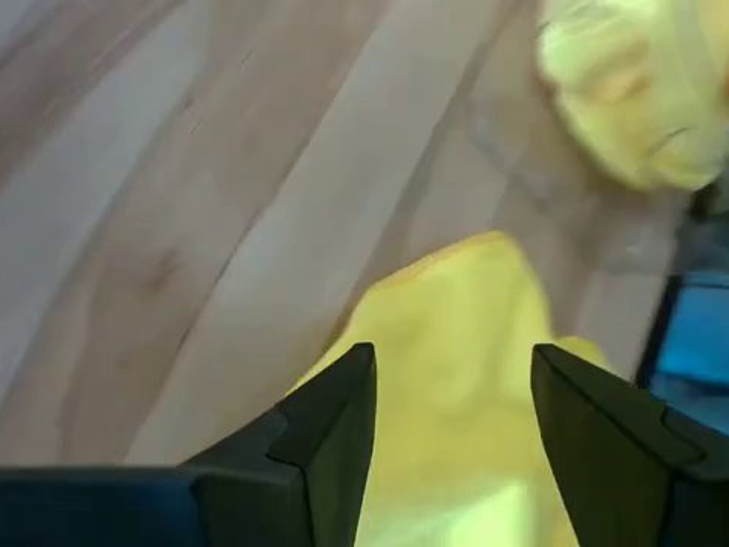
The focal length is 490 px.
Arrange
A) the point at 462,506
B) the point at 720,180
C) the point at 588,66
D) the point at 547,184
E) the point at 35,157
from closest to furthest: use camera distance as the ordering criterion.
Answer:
1. the point at 35,157
2. the point at 462,506
3. the point at 588,66
4. the point at 547,184
5. the point at 720,180

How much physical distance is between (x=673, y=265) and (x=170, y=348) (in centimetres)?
29.0

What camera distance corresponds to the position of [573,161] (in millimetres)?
260

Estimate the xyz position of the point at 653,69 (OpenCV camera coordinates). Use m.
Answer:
(0.124, -0.088, 0.200)

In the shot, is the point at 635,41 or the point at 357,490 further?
the point at 635,41

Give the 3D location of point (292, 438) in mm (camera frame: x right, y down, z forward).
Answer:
(-9, 22, 66)

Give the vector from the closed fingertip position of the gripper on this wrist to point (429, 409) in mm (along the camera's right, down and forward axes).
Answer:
(5, 33, 84)

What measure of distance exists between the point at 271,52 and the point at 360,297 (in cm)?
10.0

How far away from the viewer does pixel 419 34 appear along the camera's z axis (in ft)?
0.71

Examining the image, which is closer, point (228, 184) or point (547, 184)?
point (228, 184)

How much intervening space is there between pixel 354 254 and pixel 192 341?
70 millimetres

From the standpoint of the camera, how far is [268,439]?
65mm

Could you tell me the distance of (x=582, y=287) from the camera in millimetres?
265

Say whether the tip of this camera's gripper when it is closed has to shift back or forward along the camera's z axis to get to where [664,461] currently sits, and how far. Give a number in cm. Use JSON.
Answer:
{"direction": "back", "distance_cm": 5.2}

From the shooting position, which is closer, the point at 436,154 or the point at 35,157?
the point at 35,157

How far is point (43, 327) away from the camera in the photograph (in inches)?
6.40

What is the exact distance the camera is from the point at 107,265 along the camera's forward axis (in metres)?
0.17

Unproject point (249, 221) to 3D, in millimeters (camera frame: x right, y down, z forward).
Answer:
(-42, -19, 188)

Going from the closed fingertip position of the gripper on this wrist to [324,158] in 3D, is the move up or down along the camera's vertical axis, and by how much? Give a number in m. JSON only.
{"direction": "up", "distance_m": 0.066}

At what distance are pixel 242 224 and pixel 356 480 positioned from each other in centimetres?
12.4

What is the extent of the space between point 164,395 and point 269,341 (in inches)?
1.58

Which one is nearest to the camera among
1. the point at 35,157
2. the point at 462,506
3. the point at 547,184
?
the point at 35,157

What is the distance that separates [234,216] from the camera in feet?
0.61

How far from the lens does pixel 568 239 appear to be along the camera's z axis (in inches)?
10.28

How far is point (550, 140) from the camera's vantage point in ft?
0.83

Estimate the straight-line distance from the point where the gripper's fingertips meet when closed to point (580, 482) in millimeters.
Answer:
36

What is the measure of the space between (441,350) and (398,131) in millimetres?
95
